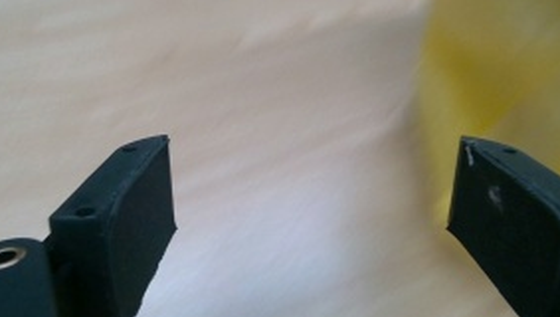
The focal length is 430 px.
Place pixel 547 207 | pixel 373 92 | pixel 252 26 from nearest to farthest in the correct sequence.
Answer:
pixel 547 207
pixel 373 92
pixel 252 26

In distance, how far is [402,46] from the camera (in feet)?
0.866

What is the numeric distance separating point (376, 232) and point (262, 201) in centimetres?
5.0

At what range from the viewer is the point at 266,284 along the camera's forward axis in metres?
0.163

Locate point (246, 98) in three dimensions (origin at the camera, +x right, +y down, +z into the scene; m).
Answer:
(-0.018, -0.032, 0.228)

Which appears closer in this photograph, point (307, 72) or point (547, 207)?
point (547, 207)

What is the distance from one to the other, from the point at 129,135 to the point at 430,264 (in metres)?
0.146

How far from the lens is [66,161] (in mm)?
195

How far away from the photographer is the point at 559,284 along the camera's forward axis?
7.2cm

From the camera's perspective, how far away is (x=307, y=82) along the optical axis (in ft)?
0.780

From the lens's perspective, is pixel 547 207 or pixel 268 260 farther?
pixel 268 260

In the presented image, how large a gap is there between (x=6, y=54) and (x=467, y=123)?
0.257 meters

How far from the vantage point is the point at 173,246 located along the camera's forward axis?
17.1 cm

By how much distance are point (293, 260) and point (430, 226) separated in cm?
6.0

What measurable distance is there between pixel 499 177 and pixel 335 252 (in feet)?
0.313

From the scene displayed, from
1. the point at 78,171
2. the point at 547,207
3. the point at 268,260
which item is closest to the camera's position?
the point at 547,207

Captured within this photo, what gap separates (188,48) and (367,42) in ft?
0.358

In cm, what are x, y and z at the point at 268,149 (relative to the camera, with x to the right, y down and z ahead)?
(-0.6, -0.4, 20.5)

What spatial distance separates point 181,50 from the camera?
0.822 ft

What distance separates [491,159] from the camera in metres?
0.090

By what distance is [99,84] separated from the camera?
0.751ft

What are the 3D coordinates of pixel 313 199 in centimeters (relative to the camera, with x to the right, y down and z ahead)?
(1.5, 1.8, 18.9)

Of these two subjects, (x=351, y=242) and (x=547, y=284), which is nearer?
(x=547, y=284)
